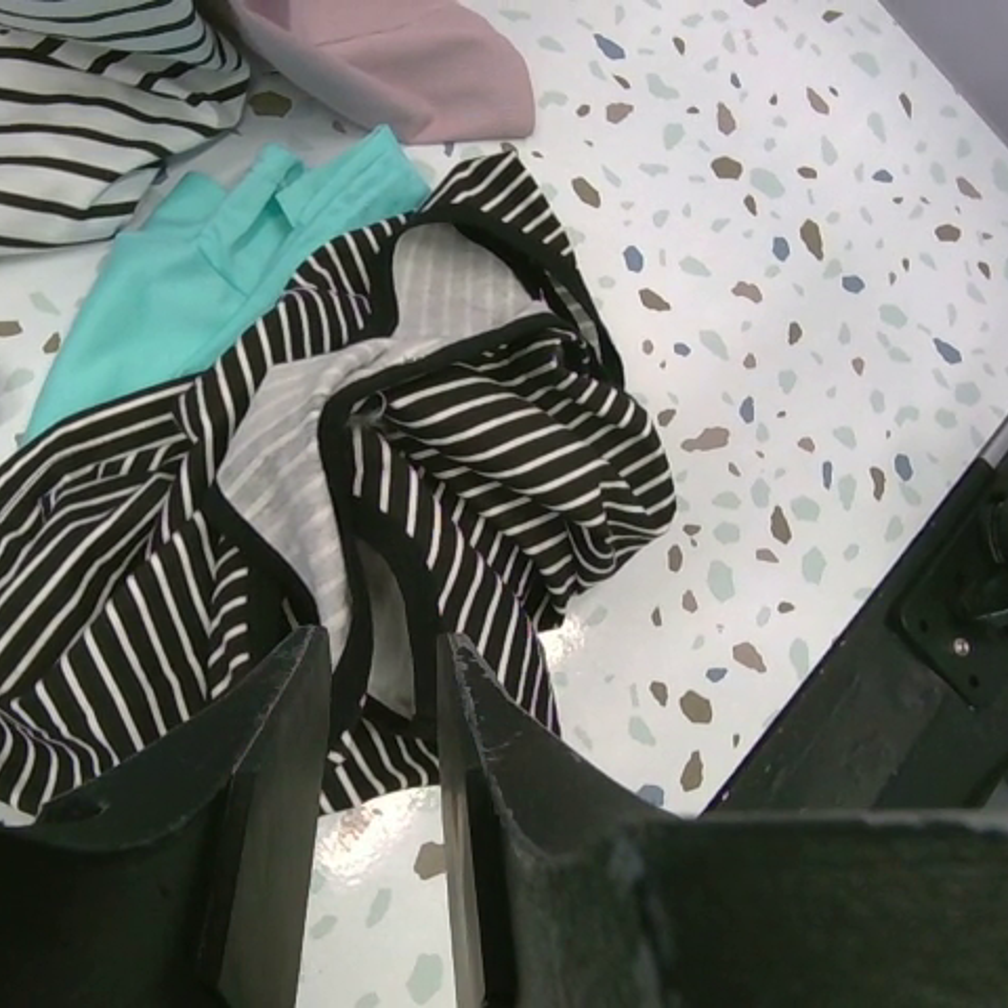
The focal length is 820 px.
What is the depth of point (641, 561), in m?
0.41
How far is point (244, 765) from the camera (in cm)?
8.3
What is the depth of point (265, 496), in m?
0.26
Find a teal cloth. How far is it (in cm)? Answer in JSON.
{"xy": [187, 282], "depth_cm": 36.5}
